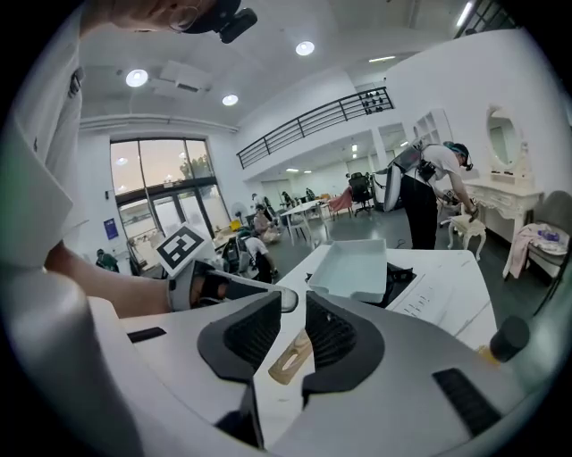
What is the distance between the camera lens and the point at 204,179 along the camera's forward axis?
13.484 feet

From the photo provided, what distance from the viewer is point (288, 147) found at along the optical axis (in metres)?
4.27

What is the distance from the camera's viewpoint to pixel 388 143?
3368 millimetres

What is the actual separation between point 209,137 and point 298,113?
3324mm

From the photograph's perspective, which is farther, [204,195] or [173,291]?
[204,195]

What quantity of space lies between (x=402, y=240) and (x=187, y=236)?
2.35 m

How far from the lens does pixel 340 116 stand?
332.7cm

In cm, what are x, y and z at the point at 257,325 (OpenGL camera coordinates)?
(-2.2, -6.3, -7.4)

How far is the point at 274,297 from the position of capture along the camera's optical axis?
0.301 ft

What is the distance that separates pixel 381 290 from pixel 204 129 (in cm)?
616.3

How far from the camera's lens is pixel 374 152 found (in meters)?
4.36

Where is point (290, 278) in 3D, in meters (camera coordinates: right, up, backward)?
(-0.003, -0.217, -0.563)

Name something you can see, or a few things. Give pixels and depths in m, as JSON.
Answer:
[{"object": "pan", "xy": [357, 269], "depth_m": 0.315}]

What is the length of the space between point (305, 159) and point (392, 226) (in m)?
3.82

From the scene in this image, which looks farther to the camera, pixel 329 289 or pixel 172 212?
pixel 172 212

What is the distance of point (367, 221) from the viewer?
287.1 cm

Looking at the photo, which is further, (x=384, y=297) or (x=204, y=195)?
(x=204, y=195)

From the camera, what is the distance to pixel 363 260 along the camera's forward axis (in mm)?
339
